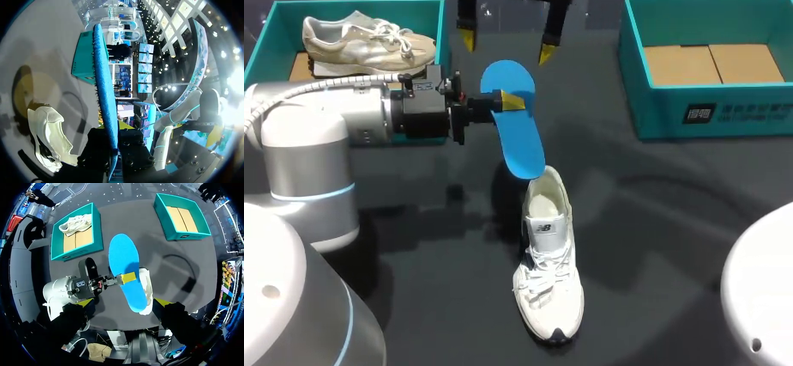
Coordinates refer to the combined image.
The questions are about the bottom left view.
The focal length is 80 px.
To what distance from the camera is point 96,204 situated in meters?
0.474

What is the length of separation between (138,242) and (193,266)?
437mm

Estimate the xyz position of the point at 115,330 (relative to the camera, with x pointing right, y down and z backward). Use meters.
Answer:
(-0.060, 0.472, -0.509)

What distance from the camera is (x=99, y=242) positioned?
1.406 feet

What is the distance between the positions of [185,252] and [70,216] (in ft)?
2.758

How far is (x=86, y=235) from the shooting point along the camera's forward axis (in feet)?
1.603

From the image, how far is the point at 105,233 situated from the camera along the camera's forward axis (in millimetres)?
482

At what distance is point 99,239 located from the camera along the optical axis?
0.431 m

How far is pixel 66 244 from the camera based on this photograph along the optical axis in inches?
20.22

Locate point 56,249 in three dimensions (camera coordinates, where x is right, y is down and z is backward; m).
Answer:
(-0.506, -0.163, -0.433)

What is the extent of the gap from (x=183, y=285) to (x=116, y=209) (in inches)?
28.19

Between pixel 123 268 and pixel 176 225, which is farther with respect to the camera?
pixel 176 225

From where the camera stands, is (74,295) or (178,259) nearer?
(74,295)

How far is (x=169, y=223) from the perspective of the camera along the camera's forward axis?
0.331 m

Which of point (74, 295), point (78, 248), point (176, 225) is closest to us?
point (74, 295)

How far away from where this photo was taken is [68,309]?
0.201 feet

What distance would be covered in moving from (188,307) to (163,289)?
0.309 metres
